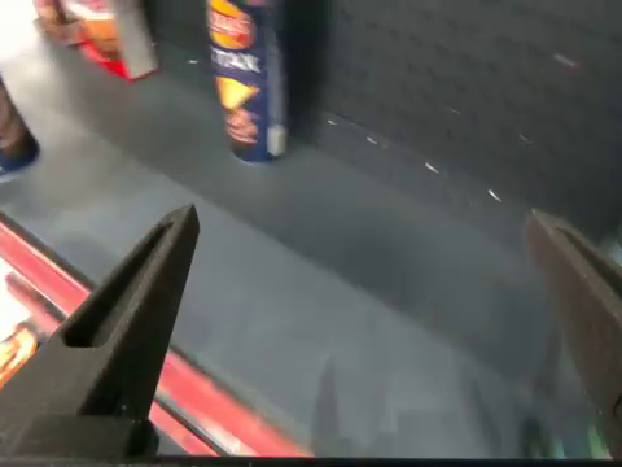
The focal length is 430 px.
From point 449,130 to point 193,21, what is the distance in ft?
1.121

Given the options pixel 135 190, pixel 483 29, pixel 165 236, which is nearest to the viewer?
pixel 165 236

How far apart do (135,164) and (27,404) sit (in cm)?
45.9

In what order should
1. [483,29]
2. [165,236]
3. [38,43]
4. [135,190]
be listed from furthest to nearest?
1. [38,43]
2. [135,190]
3. [483,29]
4. [165,236]

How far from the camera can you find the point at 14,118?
0.390 metres

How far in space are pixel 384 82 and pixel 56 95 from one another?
0.421 m

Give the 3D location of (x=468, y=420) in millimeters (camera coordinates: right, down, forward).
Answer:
(124, 147, 326)

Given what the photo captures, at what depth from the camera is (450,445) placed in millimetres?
315

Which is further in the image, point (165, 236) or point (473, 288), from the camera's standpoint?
point (473, 288)

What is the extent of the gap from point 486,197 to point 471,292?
123 mm

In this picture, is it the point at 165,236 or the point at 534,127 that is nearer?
the point at 165,236

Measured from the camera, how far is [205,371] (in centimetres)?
35.2

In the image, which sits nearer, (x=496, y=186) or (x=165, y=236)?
(x=165, y=236)

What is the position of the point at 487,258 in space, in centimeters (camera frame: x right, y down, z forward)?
(18.0, 2.6, 42.0)

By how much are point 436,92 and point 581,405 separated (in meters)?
0.303

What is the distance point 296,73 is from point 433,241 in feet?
0.798

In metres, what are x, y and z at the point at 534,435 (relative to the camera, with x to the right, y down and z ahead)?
(0.174, 0.157, 0.319)

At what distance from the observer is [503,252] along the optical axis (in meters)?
0.425

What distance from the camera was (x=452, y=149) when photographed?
0.444m

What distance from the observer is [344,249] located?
426 mm

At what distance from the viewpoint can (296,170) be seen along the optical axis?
0.490m

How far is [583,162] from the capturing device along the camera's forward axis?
1.249 feet

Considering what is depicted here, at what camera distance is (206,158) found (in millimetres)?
499
